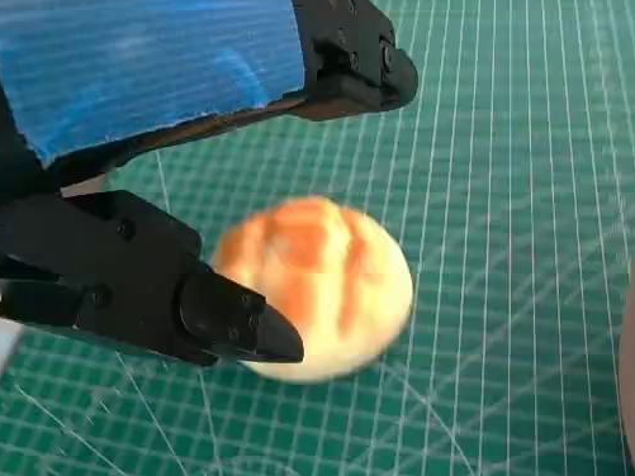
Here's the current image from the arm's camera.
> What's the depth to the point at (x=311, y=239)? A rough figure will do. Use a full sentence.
Relative to the camera, the point at (x=311, y=239) sits at a depth of 17 centimeters.
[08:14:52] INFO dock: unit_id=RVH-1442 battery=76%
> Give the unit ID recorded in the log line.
RVH-1442
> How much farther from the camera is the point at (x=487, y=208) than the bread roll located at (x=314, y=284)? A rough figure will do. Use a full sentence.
The camera's distance to the point at (x=487, y=208) is greater than its distance to the bread roll located at (x=314, y=284) by 7 centimeters.
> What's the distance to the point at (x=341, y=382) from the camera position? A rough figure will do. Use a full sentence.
From where the picture was taken, the point at (x=341, y=382) is about 20 centimeters away.
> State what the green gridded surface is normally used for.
Protecting a table while cutting
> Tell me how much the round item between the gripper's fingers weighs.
I can't tell its weight from a photo.
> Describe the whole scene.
A black gripper with a blue-covered part reaches in from the left over a round, bread-like item with orange-brown and cream coloring. The item sits on a green mat marked with white grid lines. Part of a pinkish-brown object shows at the right edge.
